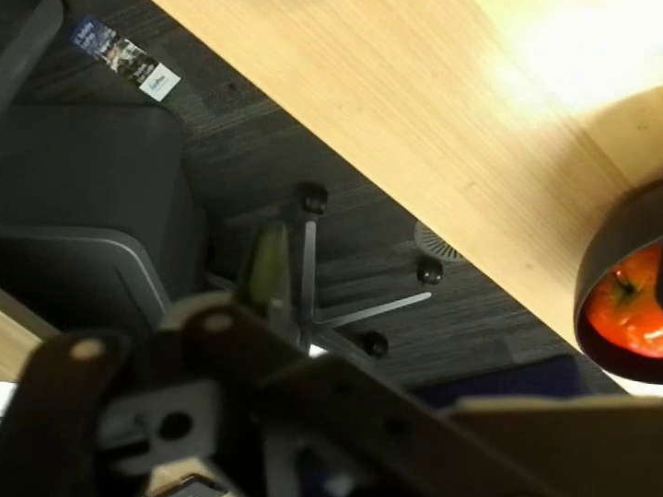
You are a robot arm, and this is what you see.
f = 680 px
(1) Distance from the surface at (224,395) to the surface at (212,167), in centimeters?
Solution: 154.3
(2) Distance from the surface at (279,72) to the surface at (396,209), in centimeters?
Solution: 127.9
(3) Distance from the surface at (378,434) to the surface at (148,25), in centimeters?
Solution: 139.9
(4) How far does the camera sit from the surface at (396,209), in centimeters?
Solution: 164.2
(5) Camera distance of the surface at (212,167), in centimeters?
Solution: 161.2
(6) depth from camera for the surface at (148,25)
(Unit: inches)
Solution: 53.1
